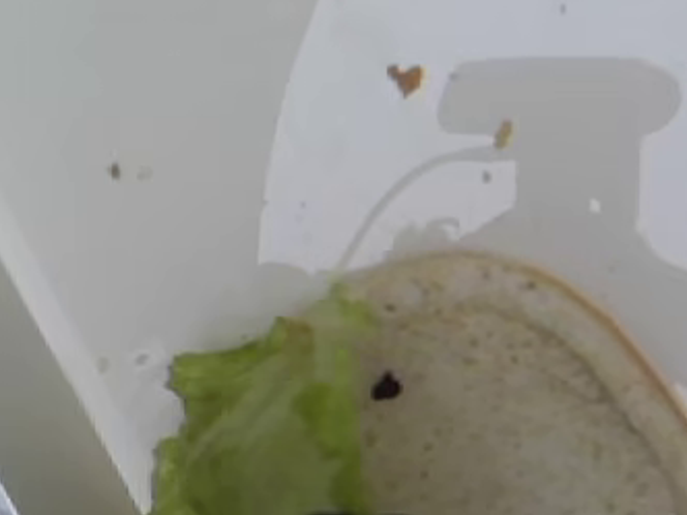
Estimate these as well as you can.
The distance between the lens and the point at x=654, y=245 is 176 millimetres.
The estimated depth of the point at x=100, y=472 from the camera is 203 millimetres.
The z-distance from the camera to the point at x=296, y=5 is 184 millimetres.
